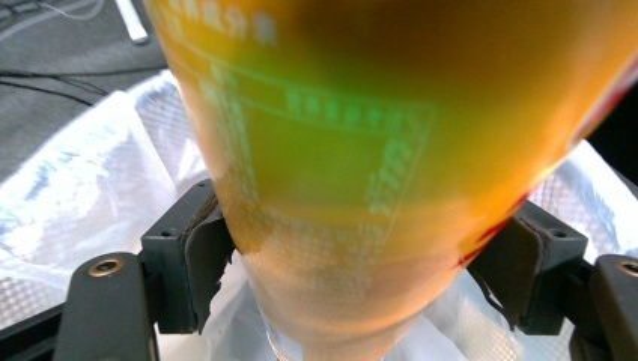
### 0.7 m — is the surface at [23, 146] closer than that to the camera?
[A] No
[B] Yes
A

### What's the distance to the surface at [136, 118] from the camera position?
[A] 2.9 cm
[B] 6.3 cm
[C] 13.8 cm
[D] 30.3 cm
C

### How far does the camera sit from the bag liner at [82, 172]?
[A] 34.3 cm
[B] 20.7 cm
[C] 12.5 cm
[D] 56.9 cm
C

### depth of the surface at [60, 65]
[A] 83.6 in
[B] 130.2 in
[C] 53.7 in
C

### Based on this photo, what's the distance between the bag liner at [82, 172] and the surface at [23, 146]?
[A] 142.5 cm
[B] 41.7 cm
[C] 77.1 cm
A

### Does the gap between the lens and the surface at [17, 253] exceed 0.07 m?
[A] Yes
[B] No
A

